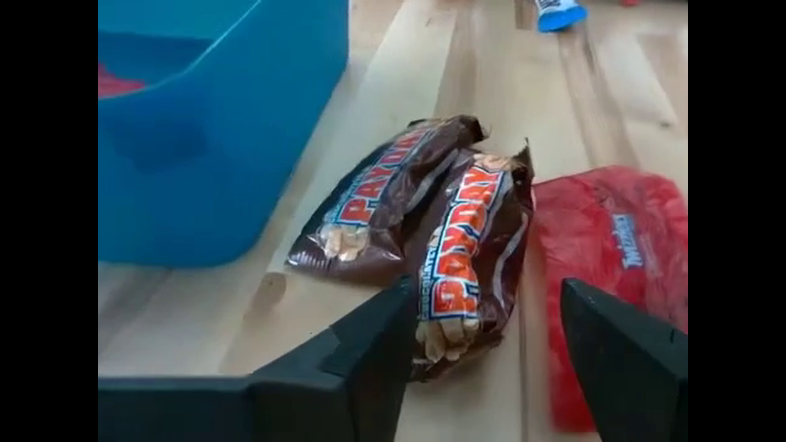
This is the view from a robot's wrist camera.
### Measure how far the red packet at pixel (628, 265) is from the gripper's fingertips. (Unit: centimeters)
5.2

